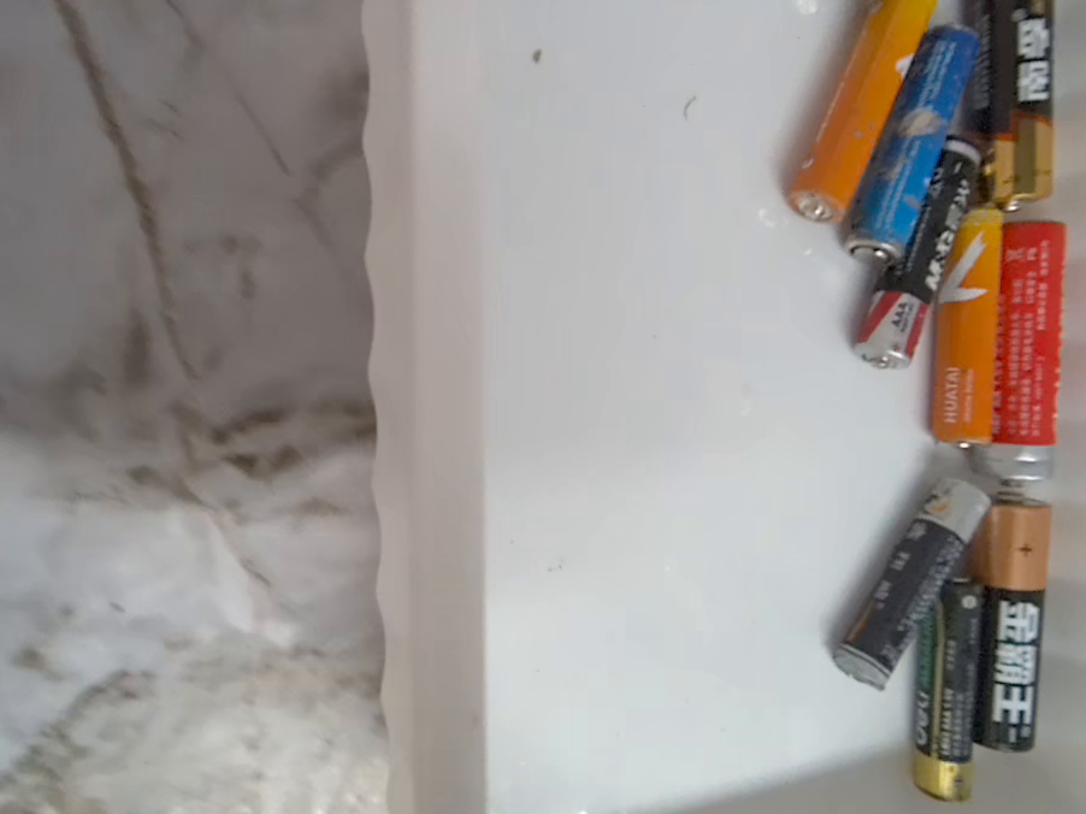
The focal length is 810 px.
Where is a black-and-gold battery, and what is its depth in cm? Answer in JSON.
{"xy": [949, 633], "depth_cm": 20.3}
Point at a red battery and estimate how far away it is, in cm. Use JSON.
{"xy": [1030, 337], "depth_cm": 19.4}
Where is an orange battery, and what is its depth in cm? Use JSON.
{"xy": [828, 176], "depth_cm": 17.8}
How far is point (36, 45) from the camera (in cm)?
14.3
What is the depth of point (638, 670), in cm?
18.6
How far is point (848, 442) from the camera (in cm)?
19.5
